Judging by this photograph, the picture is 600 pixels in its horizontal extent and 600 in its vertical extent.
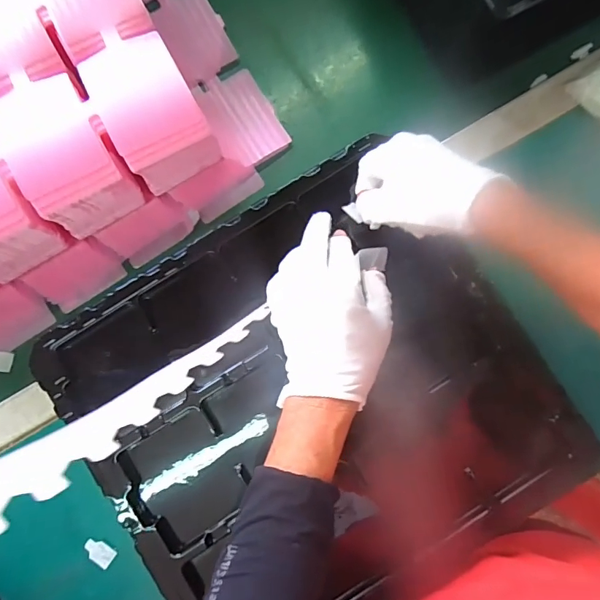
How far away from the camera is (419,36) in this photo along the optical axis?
436mm

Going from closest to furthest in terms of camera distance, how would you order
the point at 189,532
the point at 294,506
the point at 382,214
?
1. the point at 294,506
2. the point at 382,214
3. the point at 189,532

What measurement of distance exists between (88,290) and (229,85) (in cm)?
24.8

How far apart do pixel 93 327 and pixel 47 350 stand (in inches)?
1.63

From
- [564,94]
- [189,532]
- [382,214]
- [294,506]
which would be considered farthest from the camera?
[564,94]

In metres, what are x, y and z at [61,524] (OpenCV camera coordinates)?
(-0.212, 0.200, 0.385)

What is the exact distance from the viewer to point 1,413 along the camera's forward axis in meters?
0.404

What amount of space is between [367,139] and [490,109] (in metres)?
0.147

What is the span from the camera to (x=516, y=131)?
0.423m

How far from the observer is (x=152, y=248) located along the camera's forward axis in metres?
0.430

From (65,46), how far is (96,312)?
220 mm

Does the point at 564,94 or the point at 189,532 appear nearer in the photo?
the point at 189,532

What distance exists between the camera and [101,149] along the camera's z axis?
13.79 inches

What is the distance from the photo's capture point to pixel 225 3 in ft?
1.445

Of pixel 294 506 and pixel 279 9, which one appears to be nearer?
pixel 294 506

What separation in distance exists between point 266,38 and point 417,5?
15.3cm

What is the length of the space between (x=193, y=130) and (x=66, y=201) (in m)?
0.119

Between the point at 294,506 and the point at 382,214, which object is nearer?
the point at 294,506

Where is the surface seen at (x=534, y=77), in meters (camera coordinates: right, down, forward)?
(0.235, -0.224, 0.434)

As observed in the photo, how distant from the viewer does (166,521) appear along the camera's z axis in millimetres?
365

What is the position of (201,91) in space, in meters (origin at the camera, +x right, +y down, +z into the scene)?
(-0.098, -0.209, 0.434)

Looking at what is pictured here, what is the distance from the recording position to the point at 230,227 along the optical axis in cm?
37.5

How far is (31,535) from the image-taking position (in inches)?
14.76
